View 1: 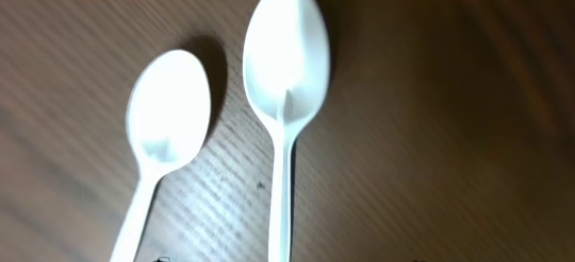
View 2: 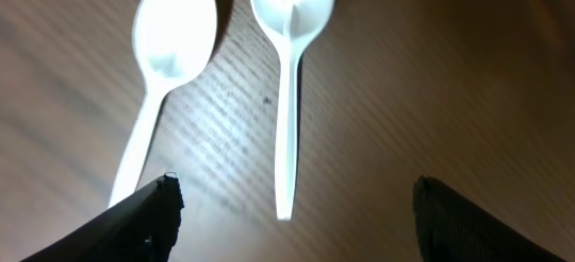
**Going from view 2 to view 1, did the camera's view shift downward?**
no

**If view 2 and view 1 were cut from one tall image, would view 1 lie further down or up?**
up

